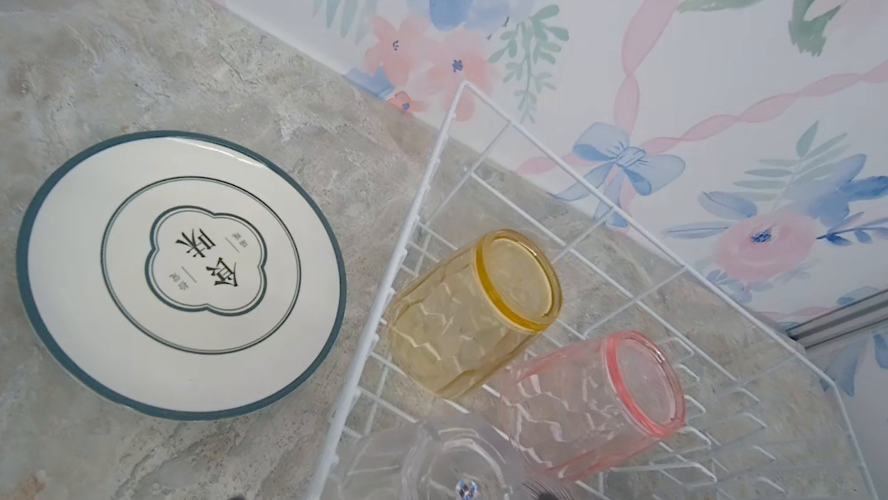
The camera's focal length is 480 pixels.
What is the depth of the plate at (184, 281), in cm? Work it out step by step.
Physical size ≈ 17.4 cm
Edge pixels: (181, 132), (181, 418)
Size in pixels = 418 − 132 = 286 px
Depth = focal length × physical size / size in pixels = 480 × 17.4 / 286 = 29.2 cm
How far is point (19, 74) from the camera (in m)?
0.304
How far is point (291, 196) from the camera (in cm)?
34.8
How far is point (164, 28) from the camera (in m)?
0.388
